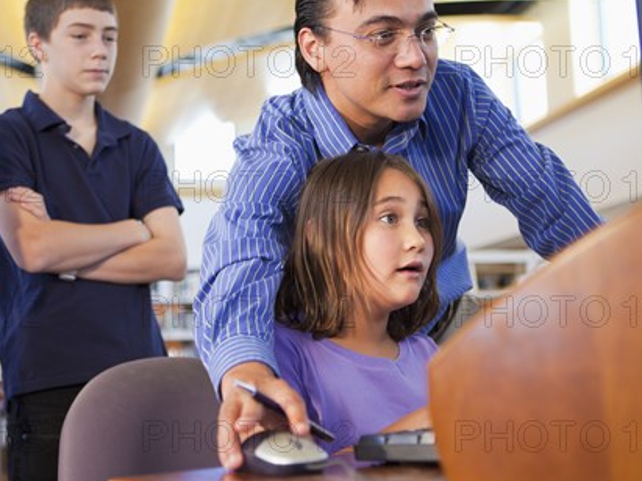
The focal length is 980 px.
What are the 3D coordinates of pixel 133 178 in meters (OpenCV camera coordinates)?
(-0.39, -0.13, 2.00)

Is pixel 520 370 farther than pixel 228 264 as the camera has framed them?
No

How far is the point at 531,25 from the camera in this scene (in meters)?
8.26

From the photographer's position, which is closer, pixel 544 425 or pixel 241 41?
pixel 544 425

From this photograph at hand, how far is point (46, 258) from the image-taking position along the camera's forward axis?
5.66ft

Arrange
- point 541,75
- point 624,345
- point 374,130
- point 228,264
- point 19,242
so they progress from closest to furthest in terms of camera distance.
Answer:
point 624,345 → point 228,264 → point 374,130 → point 19,242 → point 541,75

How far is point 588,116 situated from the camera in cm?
700

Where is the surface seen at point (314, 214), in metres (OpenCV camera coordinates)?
(-0.01, -0.03, 1.28)

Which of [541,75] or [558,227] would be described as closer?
[558,227]

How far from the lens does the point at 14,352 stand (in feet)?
5.58

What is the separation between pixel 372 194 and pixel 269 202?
0.14m

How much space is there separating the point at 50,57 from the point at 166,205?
0.40 metres

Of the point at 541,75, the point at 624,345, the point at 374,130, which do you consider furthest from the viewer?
the point at 541,75

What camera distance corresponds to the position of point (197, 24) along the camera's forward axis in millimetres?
7246

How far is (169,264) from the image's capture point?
1.91 m

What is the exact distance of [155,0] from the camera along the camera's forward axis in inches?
225

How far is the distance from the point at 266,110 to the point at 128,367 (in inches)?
17.0

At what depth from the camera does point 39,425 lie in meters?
1.67

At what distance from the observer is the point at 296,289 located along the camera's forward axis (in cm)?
126

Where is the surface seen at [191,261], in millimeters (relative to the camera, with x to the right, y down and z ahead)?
(-1506, 245, 11351)

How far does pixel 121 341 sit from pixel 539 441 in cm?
139

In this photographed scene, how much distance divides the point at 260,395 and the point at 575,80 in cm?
735

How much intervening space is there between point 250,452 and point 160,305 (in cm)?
673
